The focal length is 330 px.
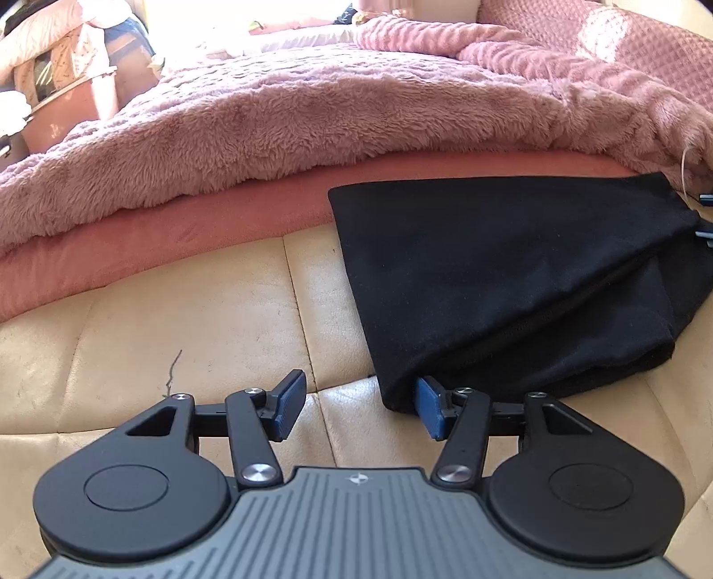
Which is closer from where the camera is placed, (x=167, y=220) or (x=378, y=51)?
(x=167, y=220)

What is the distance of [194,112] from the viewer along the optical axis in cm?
25.3

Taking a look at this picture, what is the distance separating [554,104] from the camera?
344 millimetres

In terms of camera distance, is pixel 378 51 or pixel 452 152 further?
pixel 378 51

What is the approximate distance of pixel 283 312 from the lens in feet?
0.693

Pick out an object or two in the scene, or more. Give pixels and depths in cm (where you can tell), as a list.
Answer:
- fluffy pink blanket (290,116): 27.7 cm
- black pants (513,276)

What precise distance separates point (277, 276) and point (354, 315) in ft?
0.229

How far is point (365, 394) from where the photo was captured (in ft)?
0.546

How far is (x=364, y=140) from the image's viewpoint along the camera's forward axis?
0.954ft

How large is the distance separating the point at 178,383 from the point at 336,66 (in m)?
0.344

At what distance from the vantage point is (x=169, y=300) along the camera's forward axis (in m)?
0.224

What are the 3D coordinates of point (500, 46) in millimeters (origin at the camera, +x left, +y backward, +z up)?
(-443, -750, 780)

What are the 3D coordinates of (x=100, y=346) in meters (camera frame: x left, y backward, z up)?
(0.188, -0.191, -0.036)

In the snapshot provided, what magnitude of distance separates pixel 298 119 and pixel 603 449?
0.322 m

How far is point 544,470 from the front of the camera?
5.6 cm

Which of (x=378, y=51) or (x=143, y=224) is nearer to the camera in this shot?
(x=143, y=224)

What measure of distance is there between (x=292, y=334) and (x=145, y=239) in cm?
19.4

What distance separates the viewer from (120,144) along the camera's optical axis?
0.789ft
